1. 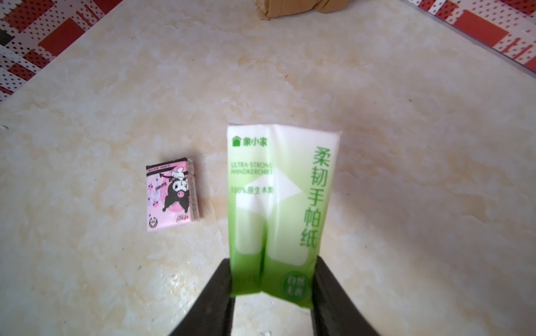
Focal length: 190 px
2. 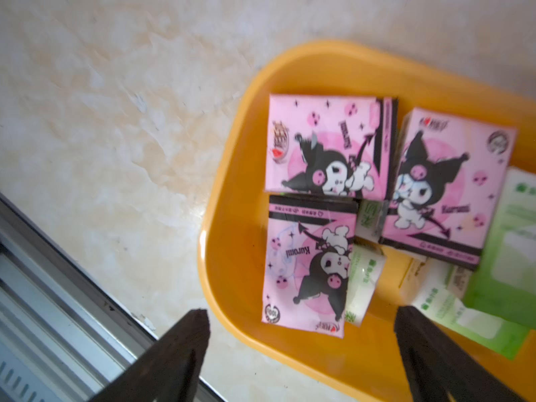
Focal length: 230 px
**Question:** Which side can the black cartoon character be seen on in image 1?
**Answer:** left

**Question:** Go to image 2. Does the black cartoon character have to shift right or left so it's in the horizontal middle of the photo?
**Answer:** left

